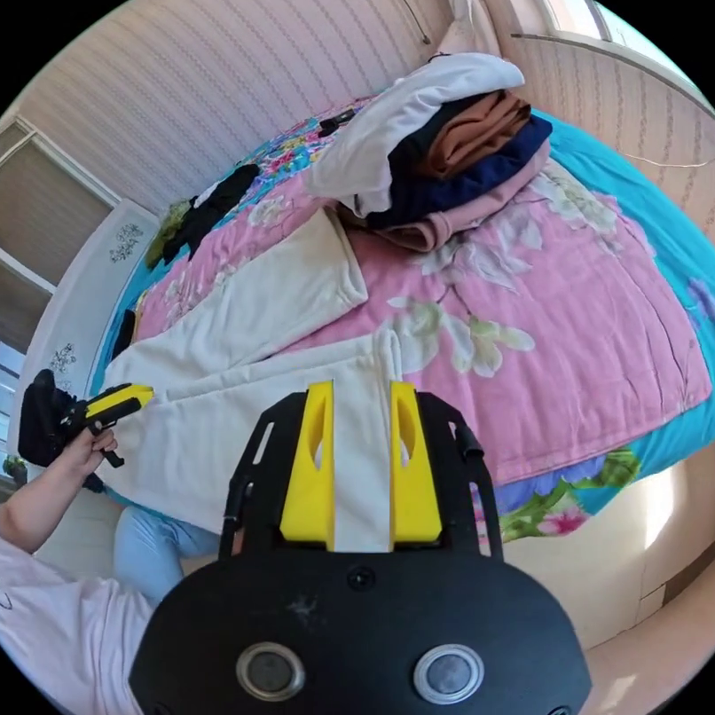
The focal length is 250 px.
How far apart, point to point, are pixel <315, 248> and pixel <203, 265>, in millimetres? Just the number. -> 428
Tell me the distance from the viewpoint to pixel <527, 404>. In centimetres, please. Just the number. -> 17.7
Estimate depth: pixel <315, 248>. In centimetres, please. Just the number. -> 36.0
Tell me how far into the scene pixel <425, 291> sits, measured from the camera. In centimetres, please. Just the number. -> 26.5
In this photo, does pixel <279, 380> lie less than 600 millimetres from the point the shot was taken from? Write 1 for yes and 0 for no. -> 1
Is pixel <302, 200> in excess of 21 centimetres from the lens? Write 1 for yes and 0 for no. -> 1
